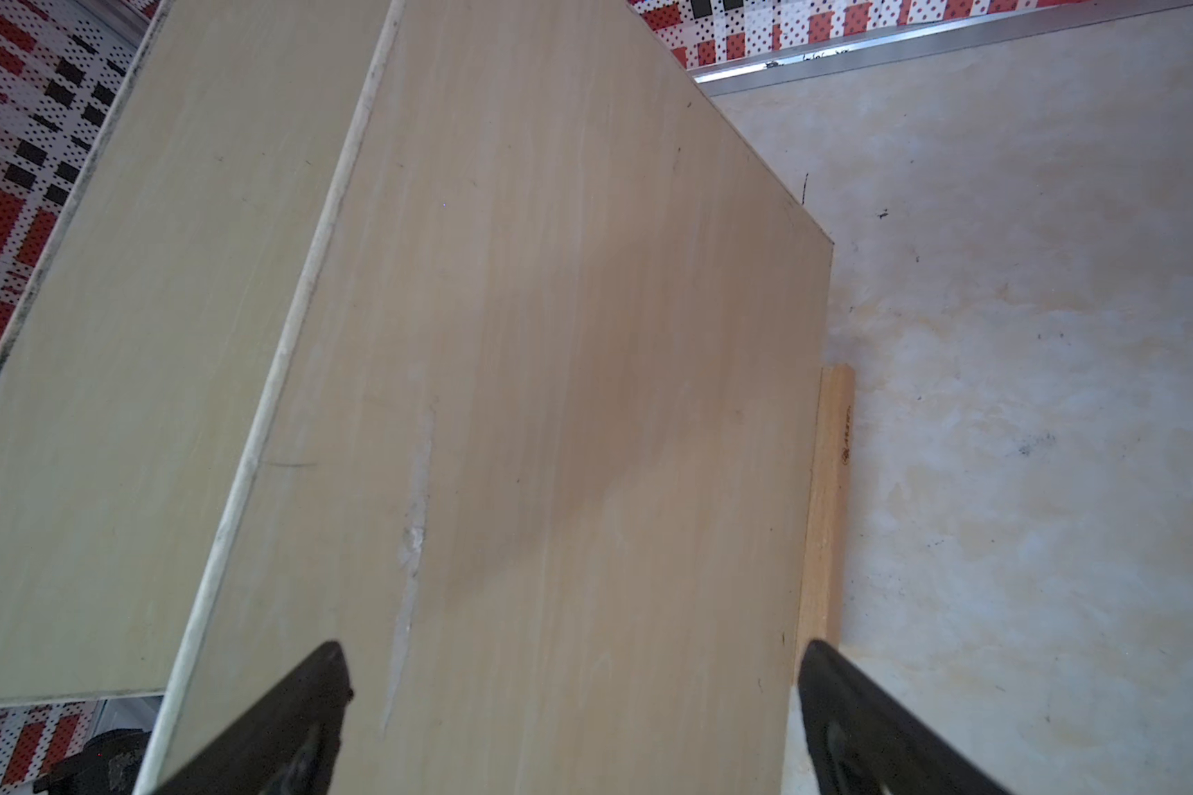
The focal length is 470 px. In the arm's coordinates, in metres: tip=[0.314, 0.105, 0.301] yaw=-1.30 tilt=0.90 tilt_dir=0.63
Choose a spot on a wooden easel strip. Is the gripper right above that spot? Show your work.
Wooden easel strip: at (831, 461)
Where the gripper would land: (696, 630)
Offset right in the picture ≈ 0.079 m
Offset up in the picture ≈ 0.090 m
Picture right, in the arm's axes = (cos(yaw), sin(yaw)) = (cos(-1.30), sin(-1.30)) = (0.267, -0.964)
Picture up, in the arm's axes = (-sin(yaw), cos(yaw)) = (0.964, 0.267)
Move = offset right · picture right + offset up · picture up = 0.079 · (0.267, -0.964) + 0.090 · (0.964, 0.267) = (0.108, -0.052) m
New position = tip + move = (0.314, 0.105) + (0.108, -0.052) = (0.422, 0.053) m
Length of the move = √(0.108² + (-0.052)²) = 0.120 m
Lined up (within 0.02 m)? 0.120 ≥ 0.02, so no
